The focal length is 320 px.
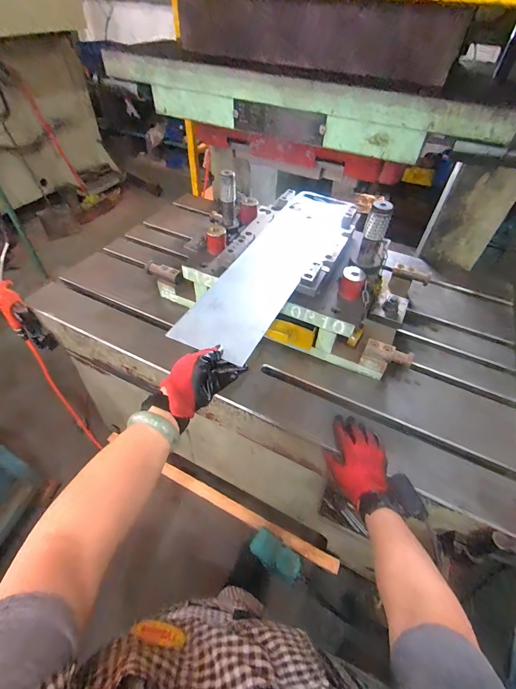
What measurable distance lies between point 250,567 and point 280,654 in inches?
43.49

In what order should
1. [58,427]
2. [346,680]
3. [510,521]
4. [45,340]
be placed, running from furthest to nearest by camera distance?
1. [58,427]
2. [45,340]
3. [510,521]
4. [346,680]

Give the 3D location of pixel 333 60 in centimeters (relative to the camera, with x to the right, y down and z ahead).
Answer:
(11.3, -42.7, 48.5)

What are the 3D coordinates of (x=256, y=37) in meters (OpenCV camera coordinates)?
(-0.002, -0.484, 0.511)

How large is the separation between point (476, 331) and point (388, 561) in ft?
2.484

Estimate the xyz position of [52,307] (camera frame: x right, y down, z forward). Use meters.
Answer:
(-0.575, -0.104, 0.905)

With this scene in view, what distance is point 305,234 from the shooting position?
826 mm

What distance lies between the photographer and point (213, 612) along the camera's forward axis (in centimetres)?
45.2

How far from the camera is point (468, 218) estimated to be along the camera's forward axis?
973 millimetres

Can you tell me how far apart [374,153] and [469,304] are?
0.716 m

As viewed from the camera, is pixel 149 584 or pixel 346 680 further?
pixel 149 584

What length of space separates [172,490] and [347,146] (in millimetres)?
1353

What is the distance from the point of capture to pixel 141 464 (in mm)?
377

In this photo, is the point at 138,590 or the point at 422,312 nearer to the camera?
the point at 422,312

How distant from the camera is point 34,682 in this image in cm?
19.8

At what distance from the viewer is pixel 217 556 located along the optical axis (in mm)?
1246

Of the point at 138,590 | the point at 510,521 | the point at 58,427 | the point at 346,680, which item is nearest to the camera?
the point at 346,680

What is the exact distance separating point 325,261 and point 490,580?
71.9 cm

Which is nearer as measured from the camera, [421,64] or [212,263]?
[421,64]

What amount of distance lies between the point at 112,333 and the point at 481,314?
1.085 m

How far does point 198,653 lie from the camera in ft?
0.899

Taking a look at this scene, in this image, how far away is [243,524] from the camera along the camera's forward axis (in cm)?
128.1

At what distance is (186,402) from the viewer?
452 millimetres
